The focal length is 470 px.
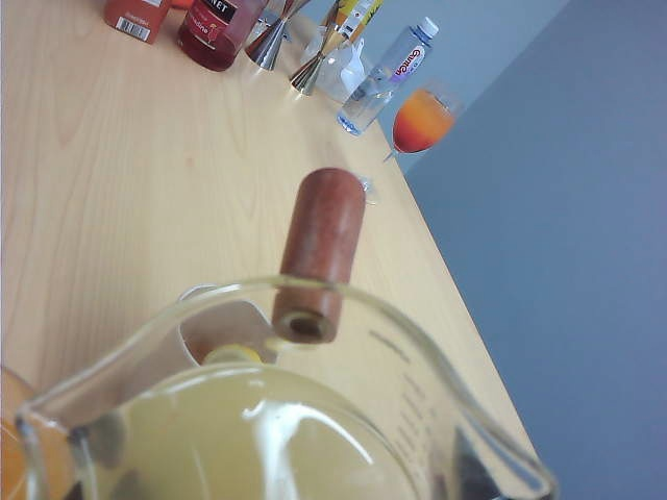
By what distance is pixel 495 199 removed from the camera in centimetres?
215.5

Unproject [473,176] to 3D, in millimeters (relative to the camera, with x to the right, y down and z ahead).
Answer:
(658, -353, 2326)

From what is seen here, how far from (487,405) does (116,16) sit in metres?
0.703

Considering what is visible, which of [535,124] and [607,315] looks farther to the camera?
[535,124]

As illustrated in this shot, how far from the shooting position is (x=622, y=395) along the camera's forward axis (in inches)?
58.27

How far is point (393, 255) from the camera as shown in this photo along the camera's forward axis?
0.715 meters

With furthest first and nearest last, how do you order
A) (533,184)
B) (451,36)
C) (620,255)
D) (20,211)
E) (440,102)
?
(451,36) > (533,184) > (620,255) > (440,102) > (20,211)

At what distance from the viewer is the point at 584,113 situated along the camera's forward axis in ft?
6.354

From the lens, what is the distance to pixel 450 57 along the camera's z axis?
2.267 metres

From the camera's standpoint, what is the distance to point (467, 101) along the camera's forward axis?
2.483 meters

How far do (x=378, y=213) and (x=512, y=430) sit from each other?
1.223ft

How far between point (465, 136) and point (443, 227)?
0.501 m

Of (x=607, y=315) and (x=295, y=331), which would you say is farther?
(x=607, y=315)

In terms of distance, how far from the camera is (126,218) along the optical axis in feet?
1.445

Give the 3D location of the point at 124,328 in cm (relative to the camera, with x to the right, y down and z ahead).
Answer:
(-16.6, 6.2, 36.8)

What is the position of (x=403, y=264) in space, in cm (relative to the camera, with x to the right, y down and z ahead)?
(9.8, 2.4, 72.2)

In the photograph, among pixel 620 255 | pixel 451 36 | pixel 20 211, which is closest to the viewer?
pixel 20 211

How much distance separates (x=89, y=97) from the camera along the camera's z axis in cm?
51.8

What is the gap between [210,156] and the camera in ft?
1.920

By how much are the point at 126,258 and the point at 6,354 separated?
0.411 feet

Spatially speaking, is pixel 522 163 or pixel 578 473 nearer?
pixel 578 473

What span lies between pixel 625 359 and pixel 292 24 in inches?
55.12

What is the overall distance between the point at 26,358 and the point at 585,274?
1761 millimetres
